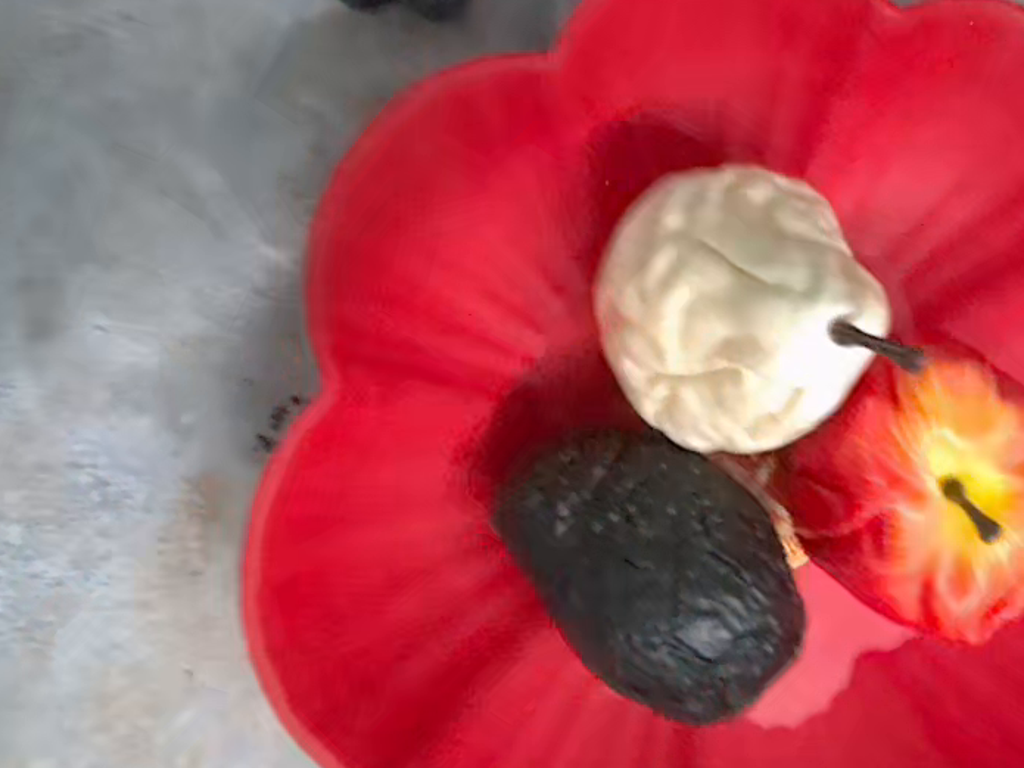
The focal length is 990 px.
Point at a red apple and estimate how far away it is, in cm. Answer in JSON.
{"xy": [936, 479], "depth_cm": 22.6}
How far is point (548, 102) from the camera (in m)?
0.241
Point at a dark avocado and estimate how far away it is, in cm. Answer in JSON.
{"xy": [641, 541], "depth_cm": 23.0}
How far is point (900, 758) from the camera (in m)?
0.278
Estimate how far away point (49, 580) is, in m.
0.254
